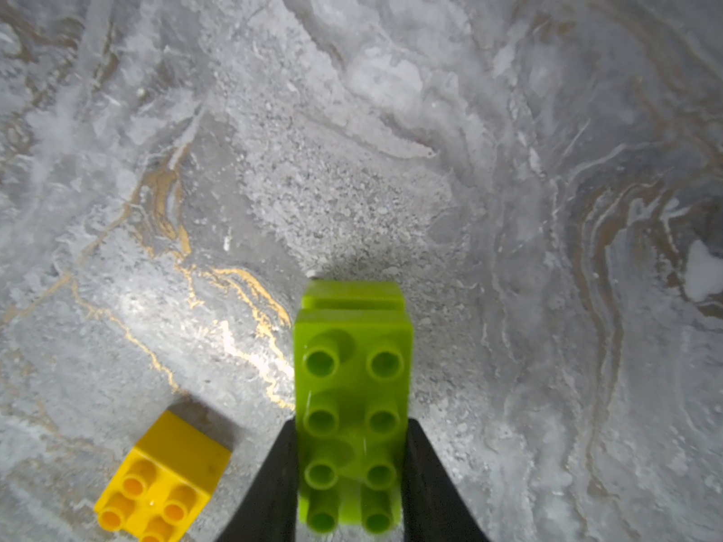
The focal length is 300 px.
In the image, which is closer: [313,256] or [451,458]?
[313,256]

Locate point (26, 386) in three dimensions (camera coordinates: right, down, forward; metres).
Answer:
(-0.131, 0.042, 0.116)

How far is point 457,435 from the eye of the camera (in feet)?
0.415

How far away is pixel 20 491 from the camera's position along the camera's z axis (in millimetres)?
126

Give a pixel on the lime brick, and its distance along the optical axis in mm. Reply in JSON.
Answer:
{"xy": [352, 408], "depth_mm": 83}

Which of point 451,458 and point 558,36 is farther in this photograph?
point 451,458

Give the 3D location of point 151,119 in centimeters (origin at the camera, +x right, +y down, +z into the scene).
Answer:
(-6.9, -4.7, 9.7)

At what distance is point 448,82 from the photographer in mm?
98

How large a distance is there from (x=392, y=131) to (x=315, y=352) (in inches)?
2.78

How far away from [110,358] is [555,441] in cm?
18.0

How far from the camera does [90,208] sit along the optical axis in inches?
4.03

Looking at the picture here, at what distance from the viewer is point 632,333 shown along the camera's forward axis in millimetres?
120

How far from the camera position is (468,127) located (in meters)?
0.102

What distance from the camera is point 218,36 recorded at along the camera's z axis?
9.3cm

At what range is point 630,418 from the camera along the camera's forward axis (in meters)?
0.128

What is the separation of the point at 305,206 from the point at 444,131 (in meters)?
0.053

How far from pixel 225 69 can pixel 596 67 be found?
4.74 inches

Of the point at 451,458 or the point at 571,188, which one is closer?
the point at 571,188
